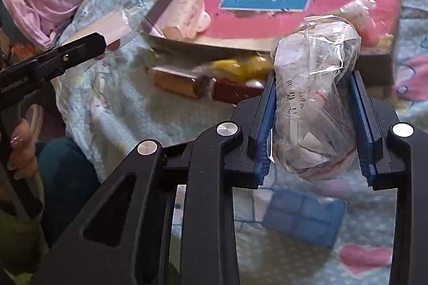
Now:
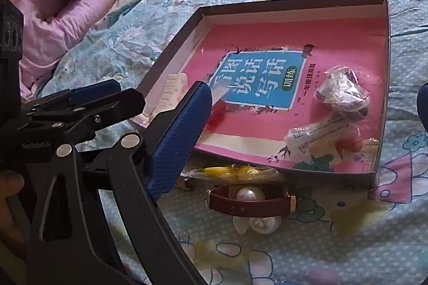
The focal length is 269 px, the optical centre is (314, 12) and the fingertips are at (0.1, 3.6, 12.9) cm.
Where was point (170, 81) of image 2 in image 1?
out of view
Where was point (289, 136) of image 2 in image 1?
[303, 26]
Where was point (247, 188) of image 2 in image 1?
[255, 80]
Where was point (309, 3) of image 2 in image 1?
out of view
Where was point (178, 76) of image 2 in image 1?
out of view
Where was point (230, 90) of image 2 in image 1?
out of view
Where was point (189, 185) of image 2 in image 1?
[197, 90]
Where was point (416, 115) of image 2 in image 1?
out of view
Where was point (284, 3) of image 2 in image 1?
out of view
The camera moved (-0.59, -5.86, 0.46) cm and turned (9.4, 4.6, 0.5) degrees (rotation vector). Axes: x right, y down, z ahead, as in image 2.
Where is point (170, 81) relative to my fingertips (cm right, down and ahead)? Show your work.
In image 1: out of view, so can't triangulate
Estimated depth ≈ 28.7 cm
Right of the camera ≈ -17.6 cm
Down from the camera ≈ 8.5 cm
Offset = (right, down, depth) - fingertips = (-17.6, 8.5, 28.7) - (0.1, 3.6, 12.9) = (-17.7, 4.9, 15.8) cm
Between the fingers? no
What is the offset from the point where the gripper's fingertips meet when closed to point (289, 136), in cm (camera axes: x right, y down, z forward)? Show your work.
In image 1: (303, 26)
Lens distortion: too large to triangulate
Estimated depth ≈ 21.5 cm
Right of the camera ≈ -2.1 cm
Down from the camera ≈ 10.8 cm
Offset = (right, down, depth) - fingertips = (-2.1, 10.8, 21.5) - (0.1, 3.6, 12.9) = (-2.2, 7.2, 8.6) cm
Between the fingers? no
